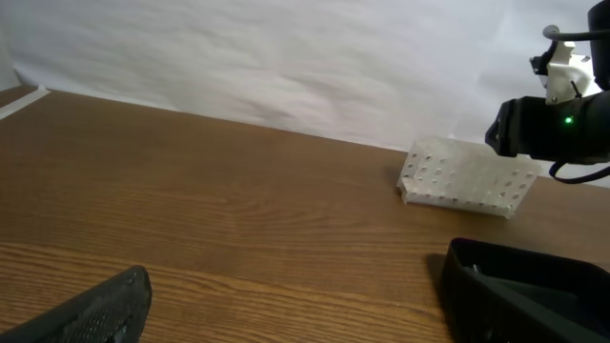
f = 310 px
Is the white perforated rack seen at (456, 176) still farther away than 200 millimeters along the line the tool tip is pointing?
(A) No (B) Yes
(B) Yes
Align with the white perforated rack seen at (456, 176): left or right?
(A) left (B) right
(B) right
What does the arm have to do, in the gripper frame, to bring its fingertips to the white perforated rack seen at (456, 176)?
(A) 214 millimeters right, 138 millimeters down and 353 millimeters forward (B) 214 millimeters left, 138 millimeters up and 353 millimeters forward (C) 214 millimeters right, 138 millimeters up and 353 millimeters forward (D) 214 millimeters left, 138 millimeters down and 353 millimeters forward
(A) 214 millimeters right, 138 millimeters down and 353 millimeters forward
